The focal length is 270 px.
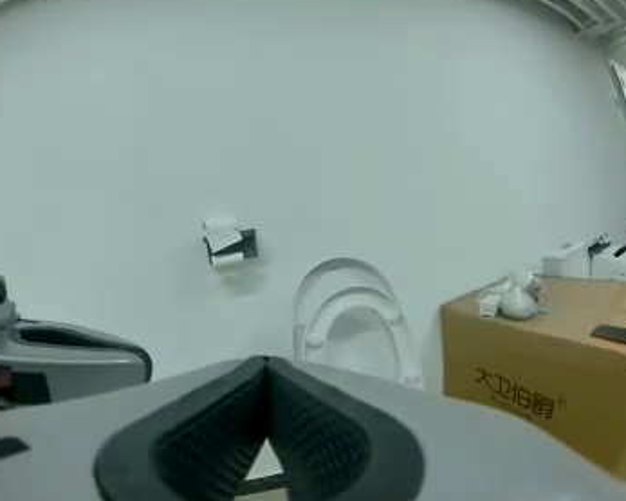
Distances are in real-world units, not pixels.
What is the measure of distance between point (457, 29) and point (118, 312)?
7.241ft

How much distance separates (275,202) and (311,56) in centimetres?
65.7

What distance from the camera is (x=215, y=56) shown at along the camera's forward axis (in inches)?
34.35

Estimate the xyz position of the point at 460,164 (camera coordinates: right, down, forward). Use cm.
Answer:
(71.0, -38.9, 120.2)

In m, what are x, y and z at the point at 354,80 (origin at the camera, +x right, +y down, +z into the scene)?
(0.198, -0.721, 1.041)

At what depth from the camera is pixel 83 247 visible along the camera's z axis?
2.502ft

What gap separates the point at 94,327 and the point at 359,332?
922 millimetres

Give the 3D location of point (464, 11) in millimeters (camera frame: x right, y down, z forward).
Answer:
(1025, -1452, 1266)

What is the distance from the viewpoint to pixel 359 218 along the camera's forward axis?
1.05 meters

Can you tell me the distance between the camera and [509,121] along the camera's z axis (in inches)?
52.17

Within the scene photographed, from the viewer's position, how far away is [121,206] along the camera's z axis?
2.624 ft

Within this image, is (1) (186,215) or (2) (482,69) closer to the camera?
(1) (186,215)

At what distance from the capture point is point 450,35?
3.983 feet

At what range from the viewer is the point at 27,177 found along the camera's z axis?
674 mm

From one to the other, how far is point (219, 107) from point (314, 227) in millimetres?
582

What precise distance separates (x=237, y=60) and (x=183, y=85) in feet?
0.80

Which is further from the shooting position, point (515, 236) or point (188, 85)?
point (515, 236)

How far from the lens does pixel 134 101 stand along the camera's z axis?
790 mm

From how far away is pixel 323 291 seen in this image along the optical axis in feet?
2.68

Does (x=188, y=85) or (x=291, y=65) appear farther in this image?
(x=291, y=65)

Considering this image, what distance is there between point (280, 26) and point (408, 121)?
70.2 cm
